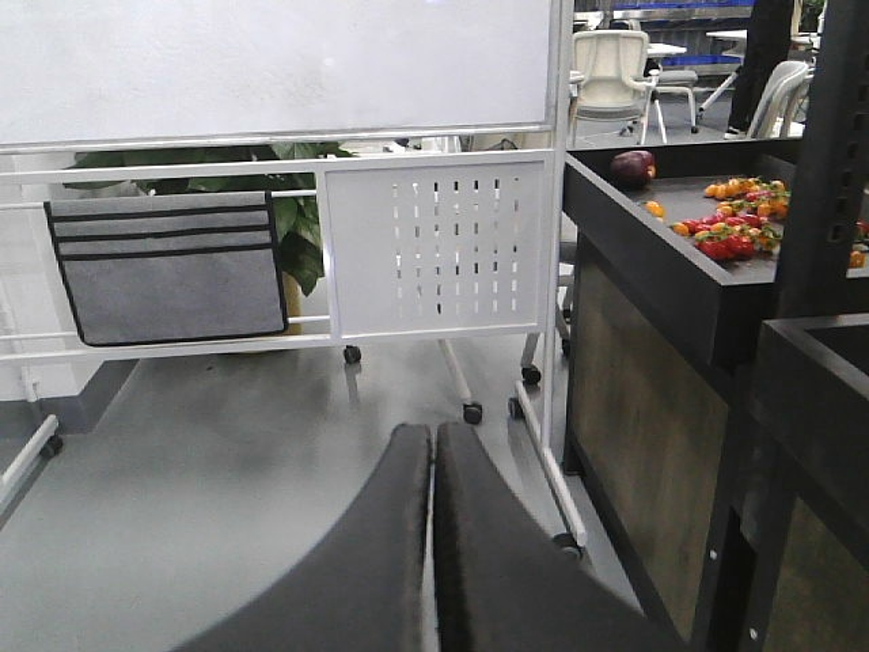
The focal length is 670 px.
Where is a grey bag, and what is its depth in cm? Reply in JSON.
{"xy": [173, 268], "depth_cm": 130.4}
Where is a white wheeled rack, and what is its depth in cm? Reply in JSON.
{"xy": [441, 241], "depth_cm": 134.8}
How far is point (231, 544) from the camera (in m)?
1.441
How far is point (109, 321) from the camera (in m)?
1.342
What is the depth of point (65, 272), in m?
1.294
